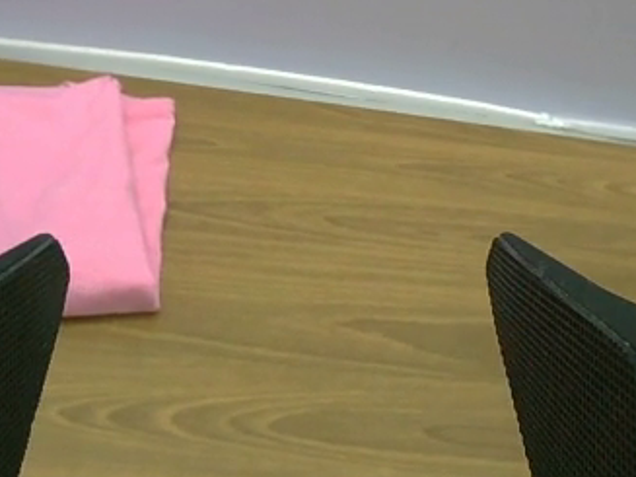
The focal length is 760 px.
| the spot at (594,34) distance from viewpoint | 665 millimetres |
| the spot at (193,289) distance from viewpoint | 512 millimetres |
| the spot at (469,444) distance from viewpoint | 478 millimetres |
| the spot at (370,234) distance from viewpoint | 575 millimetres |
